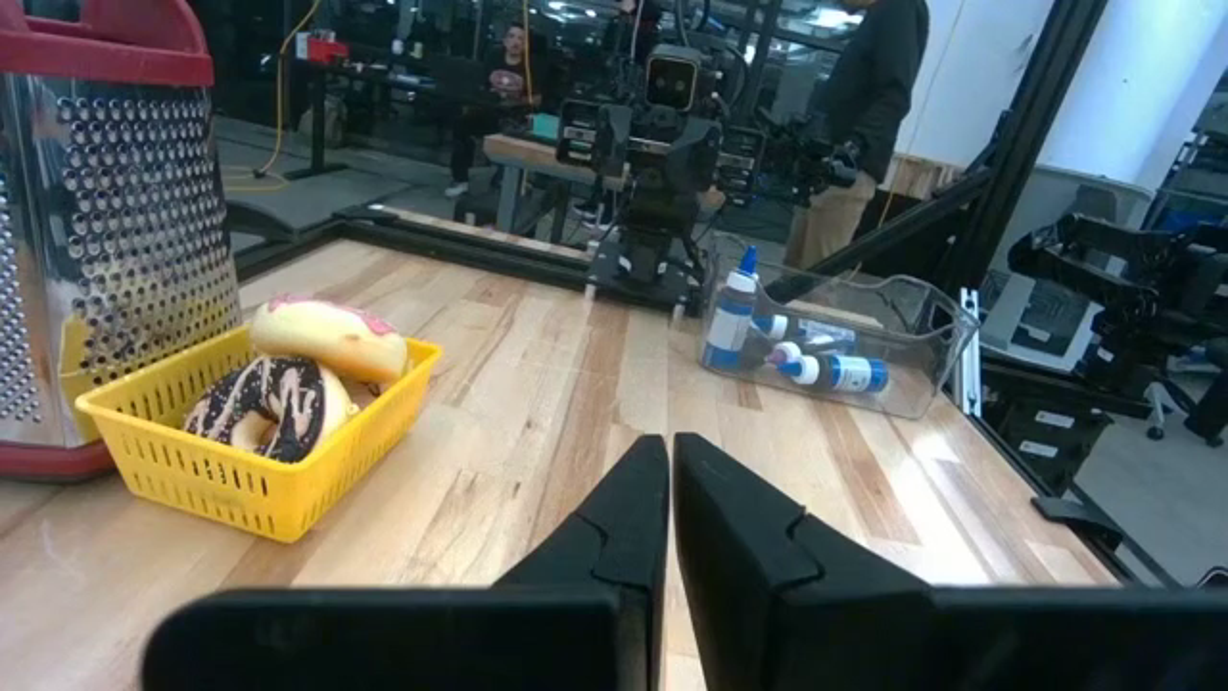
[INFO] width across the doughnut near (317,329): 3.2 cm
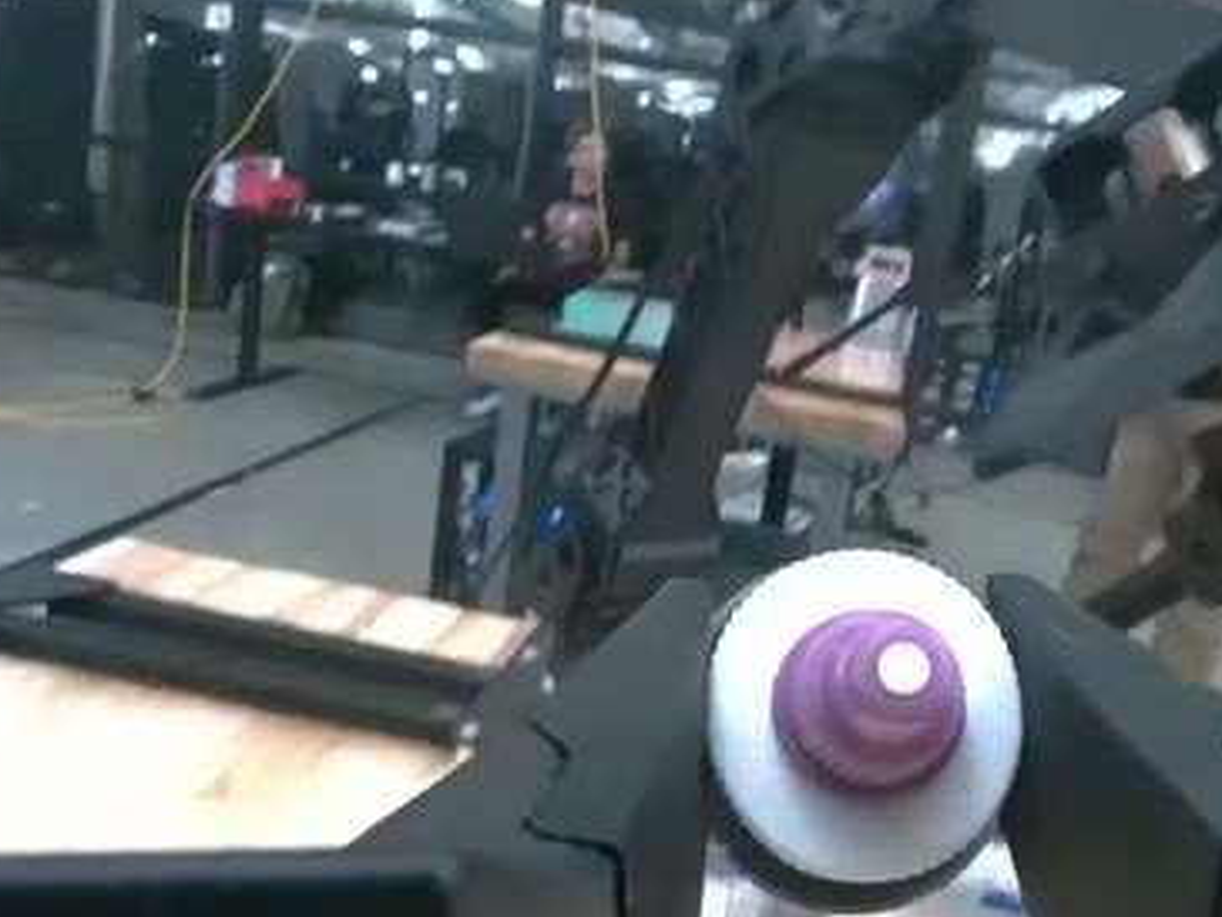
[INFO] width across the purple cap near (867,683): 1.5 cm
